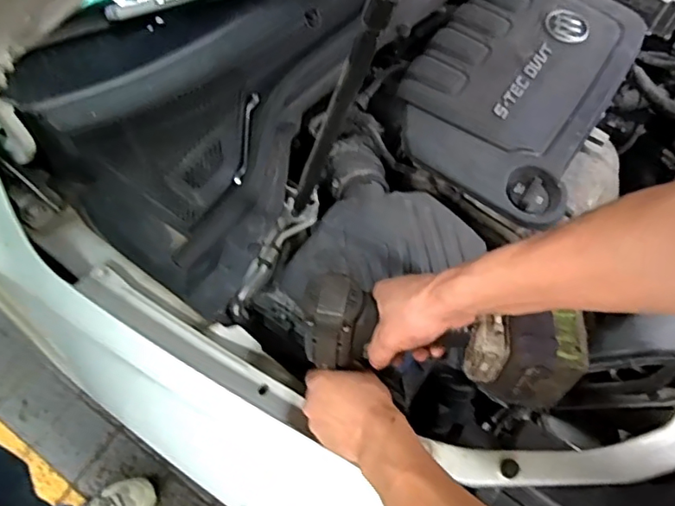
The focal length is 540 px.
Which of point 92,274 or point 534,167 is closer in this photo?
point 92,274

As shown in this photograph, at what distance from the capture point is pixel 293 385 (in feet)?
2.202

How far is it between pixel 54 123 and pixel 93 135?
0.216ft

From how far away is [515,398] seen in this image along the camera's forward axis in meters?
0.576

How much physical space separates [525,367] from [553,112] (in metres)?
0.469

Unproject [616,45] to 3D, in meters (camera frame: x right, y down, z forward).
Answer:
(0.473, -0.352, 0.882)

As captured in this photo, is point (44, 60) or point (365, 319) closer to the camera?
point (365, 319)

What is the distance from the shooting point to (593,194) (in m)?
0.984

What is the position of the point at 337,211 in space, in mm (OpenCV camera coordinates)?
(0, -56, 720)

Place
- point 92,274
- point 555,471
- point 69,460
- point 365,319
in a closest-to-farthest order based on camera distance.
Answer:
point 365,319 < point 555,471 < point 92,274 < point 69,460

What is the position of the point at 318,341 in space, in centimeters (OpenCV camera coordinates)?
(-1.9, 8.8, 54.9)

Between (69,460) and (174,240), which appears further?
(69,460)

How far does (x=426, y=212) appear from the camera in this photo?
0.733m

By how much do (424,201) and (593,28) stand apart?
1.553 feet

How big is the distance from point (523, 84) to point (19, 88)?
71.8cm

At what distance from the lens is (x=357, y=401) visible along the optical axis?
53.8 centimetres

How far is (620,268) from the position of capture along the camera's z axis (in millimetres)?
384

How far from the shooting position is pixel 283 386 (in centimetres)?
64.4

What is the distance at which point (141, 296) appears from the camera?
2.236 feet

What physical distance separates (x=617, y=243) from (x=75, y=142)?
63.2 cm

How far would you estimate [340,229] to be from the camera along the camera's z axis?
71.0 cm

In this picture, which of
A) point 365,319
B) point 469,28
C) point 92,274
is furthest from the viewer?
point 469,28

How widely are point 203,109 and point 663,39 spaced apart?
95.3 cm
